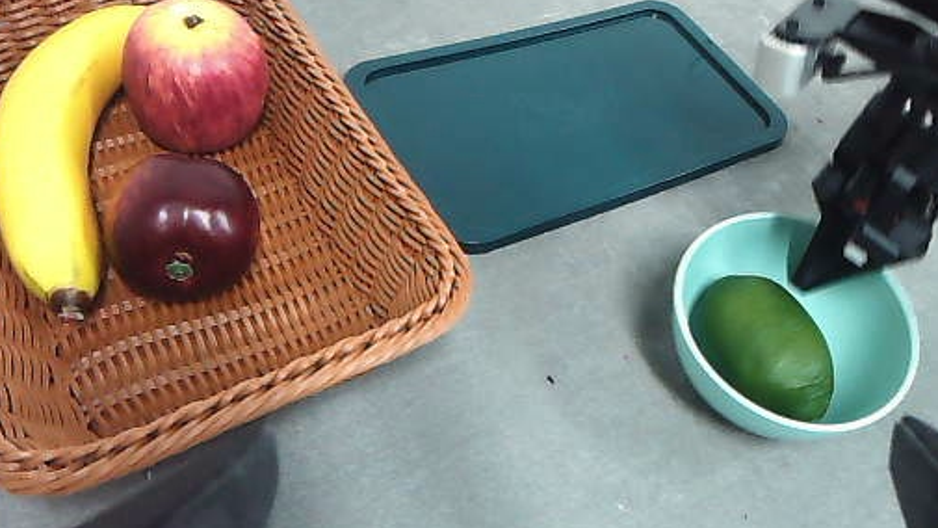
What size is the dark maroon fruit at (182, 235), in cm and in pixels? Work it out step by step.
Physical size: about 6.5 cm
Endpoints: (182, 157), (182, 302)
Size in the image = 302 - 157 = 145 px
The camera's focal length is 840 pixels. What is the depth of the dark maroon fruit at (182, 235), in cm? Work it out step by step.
Depth = focal length * physical size / size in the image = 840 * 6.5 / 145 = 37.7 cm
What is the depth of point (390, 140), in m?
0.50
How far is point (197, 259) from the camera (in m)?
0.37
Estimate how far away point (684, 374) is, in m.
0.44
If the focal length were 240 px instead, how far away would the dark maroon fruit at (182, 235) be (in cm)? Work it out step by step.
Depth = focal length * physical size / size in the image = 240 * 6.5 / 145 = 10.8 cm
